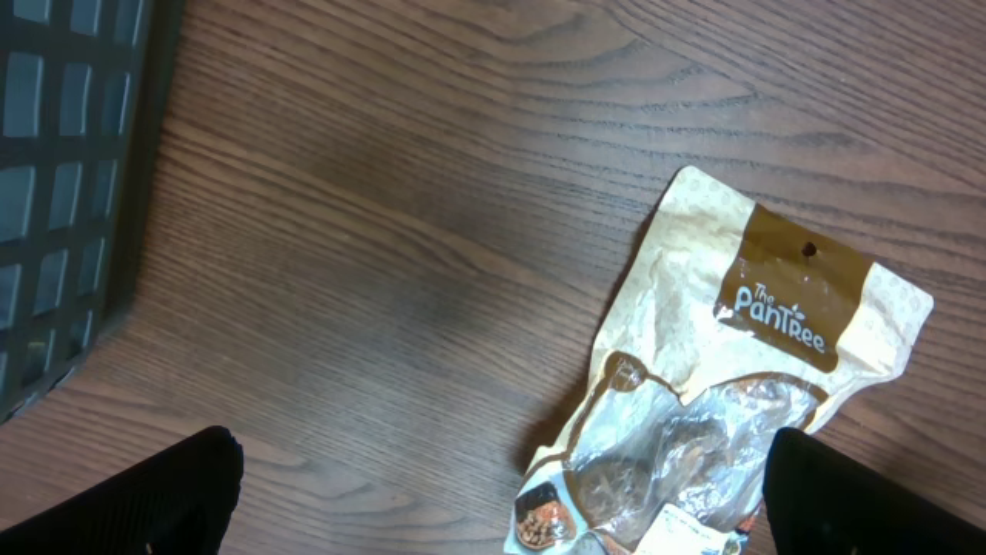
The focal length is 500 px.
Query: For alignment with the packet located at <761, 322>, would you move the gripper left or right?
Result: Right
Query: how far do the fingers have to go forward to get to the packet located at <761, 322>
Round it.
Result: Approximately 14 cm
